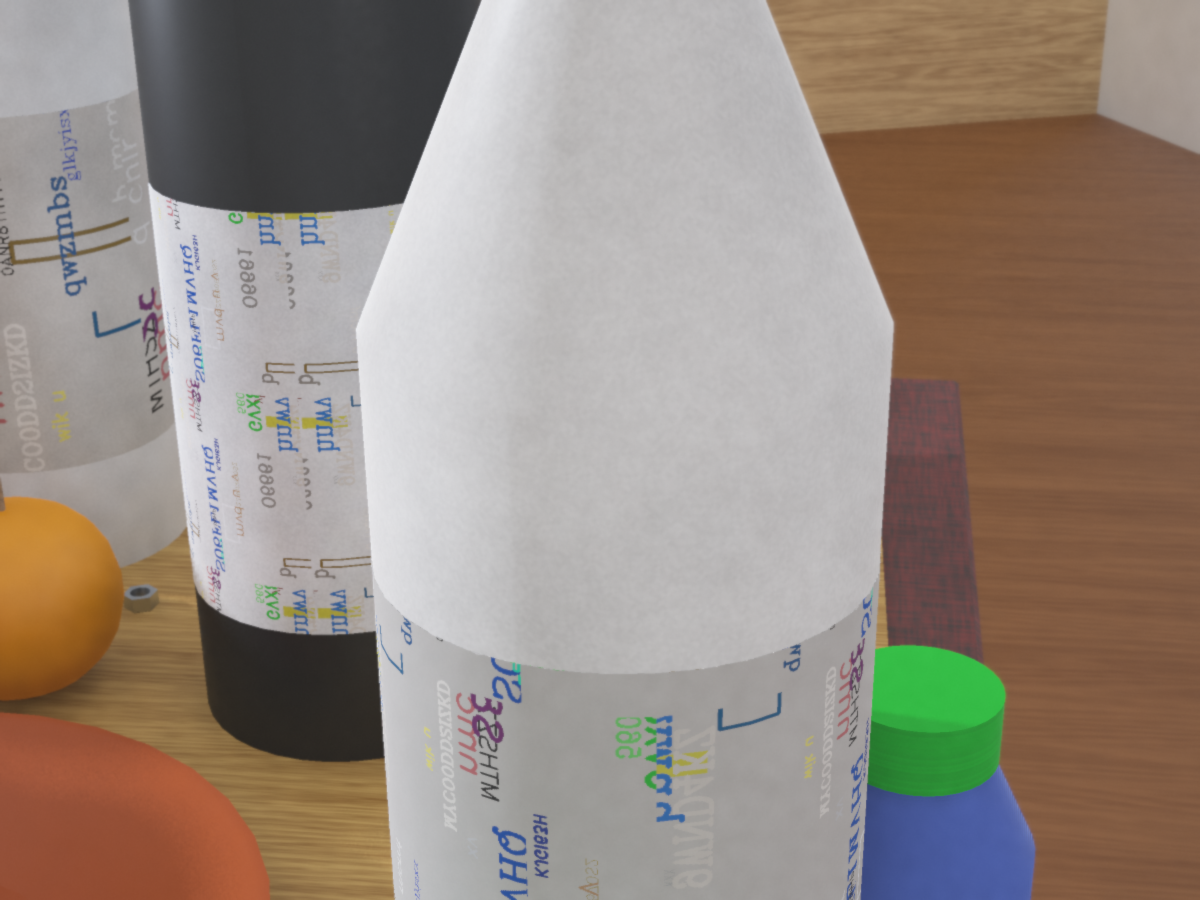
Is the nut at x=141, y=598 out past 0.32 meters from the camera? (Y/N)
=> Y.
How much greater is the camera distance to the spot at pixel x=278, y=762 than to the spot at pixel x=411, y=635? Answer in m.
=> 0.237 meters.
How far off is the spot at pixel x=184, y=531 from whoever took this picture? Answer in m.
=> 0.614 meters.
